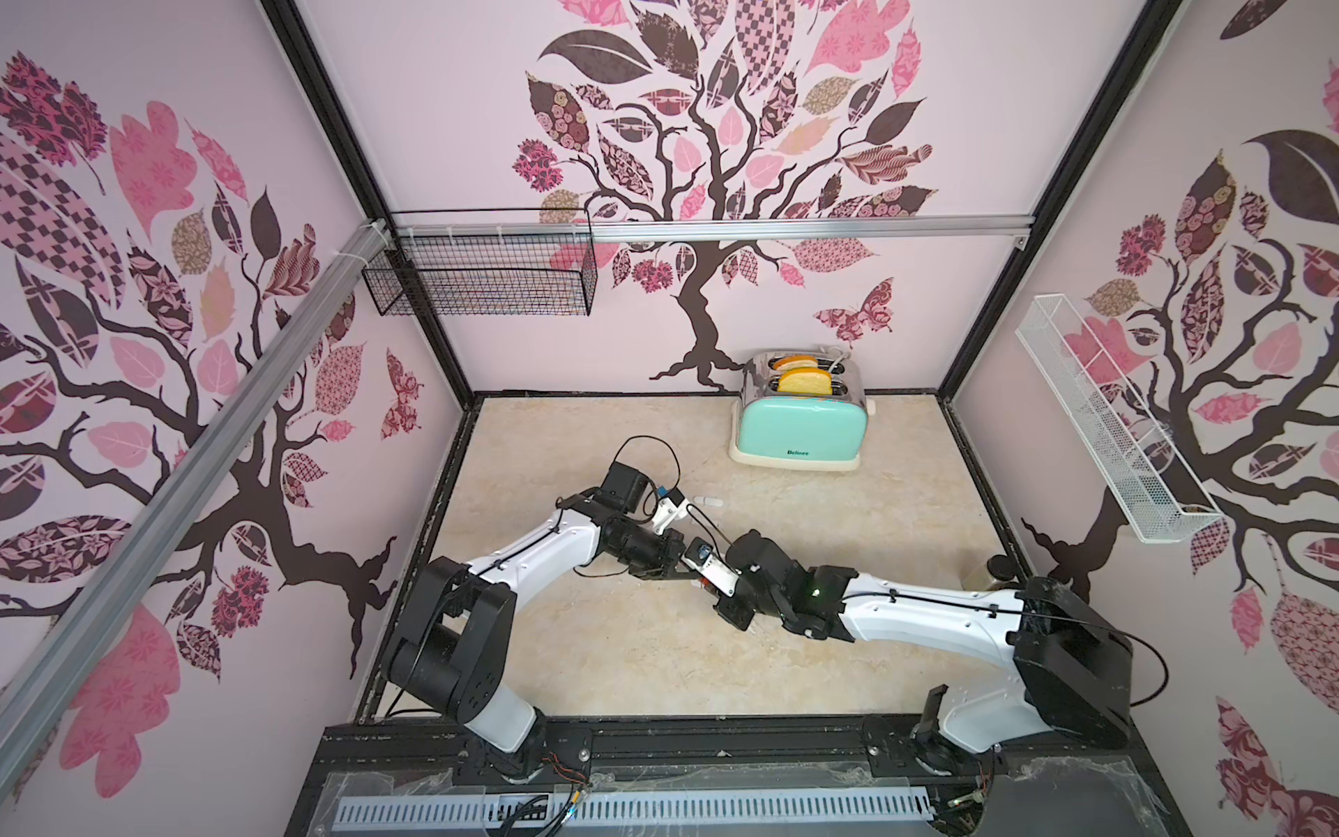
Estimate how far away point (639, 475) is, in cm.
75.6
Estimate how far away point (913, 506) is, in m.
1.031
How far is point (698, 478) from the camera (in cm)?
108.7
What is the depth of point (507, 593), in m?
0.466
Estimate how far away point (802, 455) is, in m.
1.040
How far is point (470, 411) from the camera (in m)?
1.254
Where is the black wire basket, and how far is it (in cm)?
(495, 261), 95.9 cm
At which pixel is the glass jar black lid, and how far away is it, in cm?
(1001, 566), 84.5 cm
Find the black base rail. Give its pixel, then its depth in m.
(1098, 787), 0.724 m
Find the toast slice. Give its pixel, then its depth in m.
(806, 381), 0.982 m
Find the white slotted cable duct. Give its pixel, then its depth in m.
(781, 807), 0.713 m
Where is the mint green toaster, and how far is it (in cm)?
(797, 409), 97.2 cm
